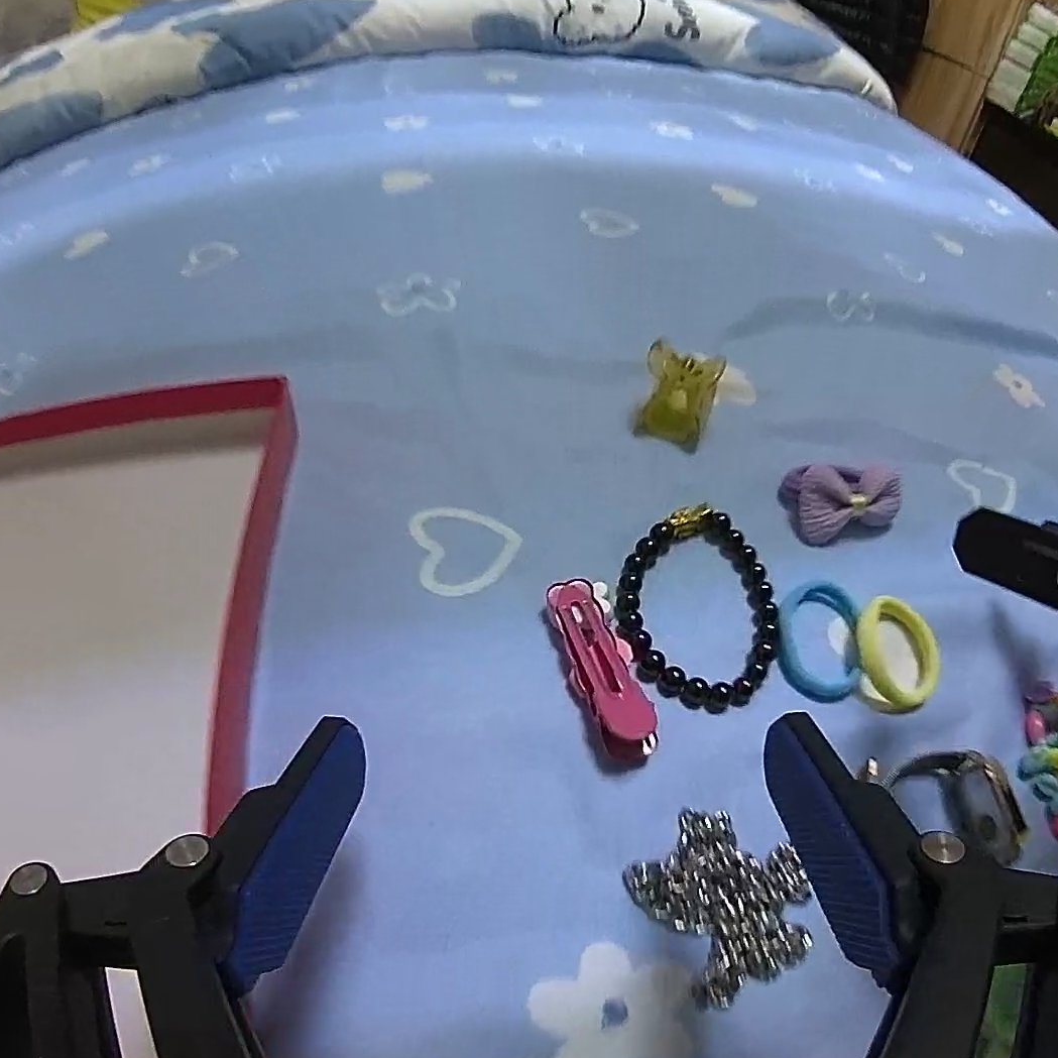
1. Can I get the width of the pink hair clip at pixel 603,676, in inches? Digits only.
0.7
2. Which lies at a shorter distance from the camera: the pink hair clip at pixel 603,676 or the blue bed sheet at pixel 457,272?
pink hair clip
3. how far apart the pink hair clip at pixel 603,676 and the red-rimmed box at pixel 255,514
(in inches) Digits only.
4.6
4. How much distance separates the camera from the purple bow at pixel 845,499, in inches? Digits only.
8.6
